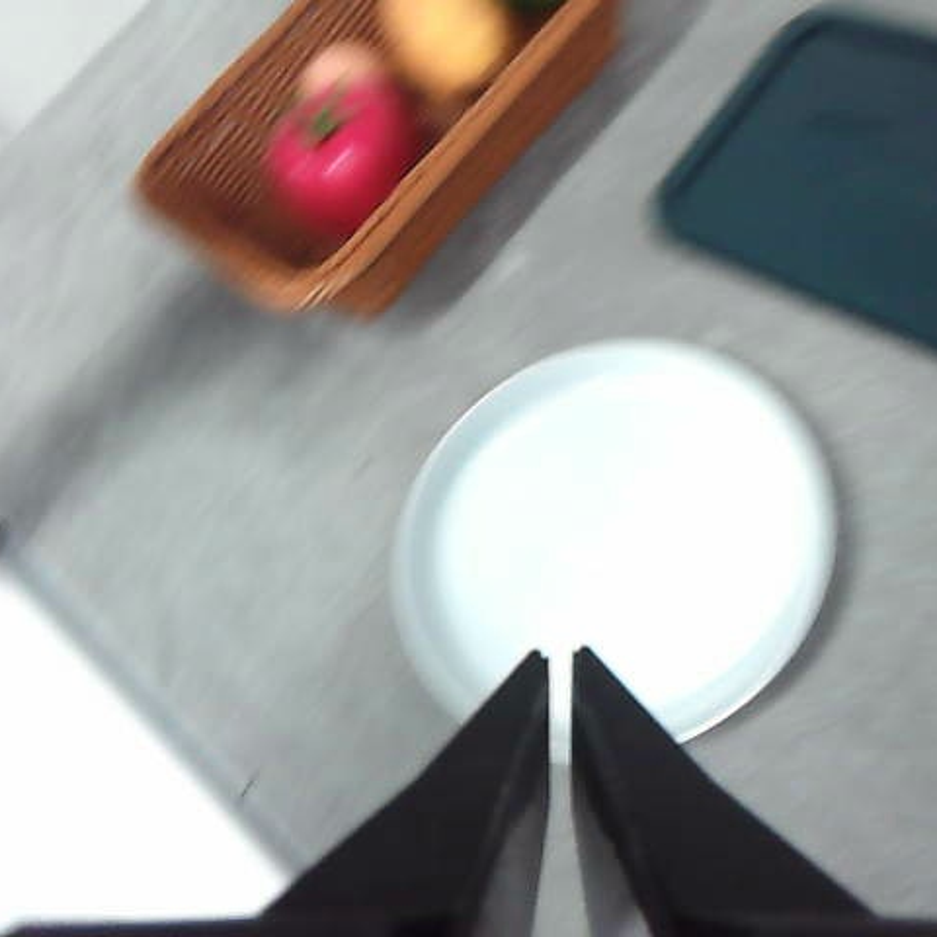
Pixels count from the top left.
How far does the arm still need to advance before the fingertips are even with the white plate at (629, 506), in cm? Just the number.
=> 25.0
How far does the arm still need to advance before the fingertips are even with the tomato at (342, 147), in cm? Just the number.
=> 39.3
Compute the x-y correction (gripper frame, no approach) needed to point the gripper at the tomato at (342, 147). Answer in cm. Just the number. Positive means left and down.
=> (11.3, -6.0)
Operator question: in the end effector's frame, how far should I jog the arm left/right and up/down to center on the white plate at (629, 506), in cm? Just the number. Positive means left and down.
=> (-3.2, 8.5)
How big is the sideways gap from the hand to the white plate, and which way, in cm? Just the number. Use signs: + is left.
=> -3.2
